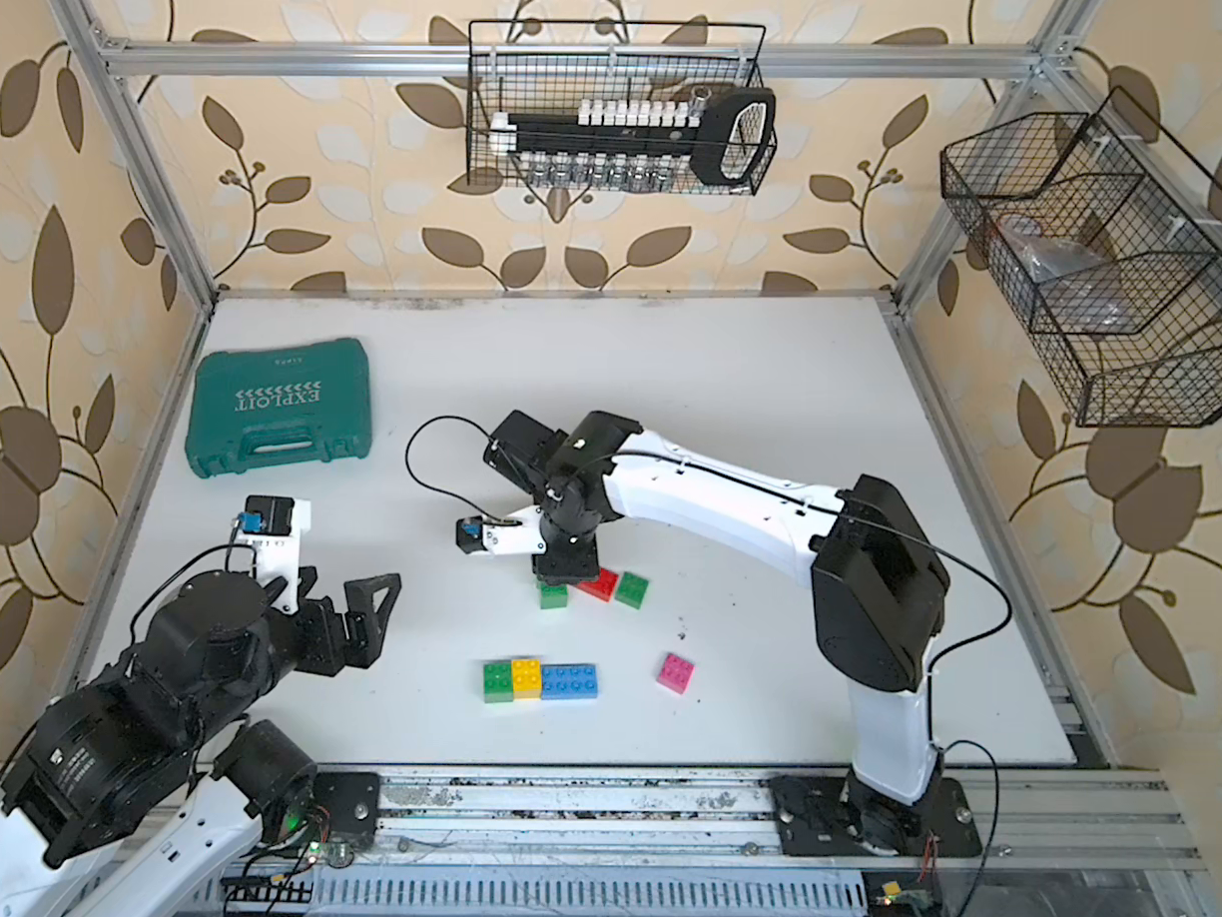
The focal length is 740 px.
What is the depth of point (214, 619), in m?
0.465
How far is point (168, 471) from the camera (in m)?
1.028
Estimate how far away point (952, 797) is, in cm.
76.1
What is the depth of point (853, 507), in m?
0.517
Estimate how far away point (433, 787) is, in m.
0.780
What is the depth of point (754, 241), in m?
1.187
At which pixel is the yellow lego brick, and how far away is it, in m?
(527, 672), 0.816 m
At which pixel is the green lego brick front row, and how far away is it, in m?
(497, 677), 0.814 m
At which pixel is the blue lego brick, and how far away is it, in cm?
(556, 680), 83.0 cm
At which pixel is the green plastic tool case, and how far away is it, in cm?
(311, 403), 103.2 cm
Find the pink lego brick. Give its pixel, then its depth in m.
(675, 673), 0.830 m
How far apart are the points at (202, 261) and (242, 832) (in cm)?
87.1
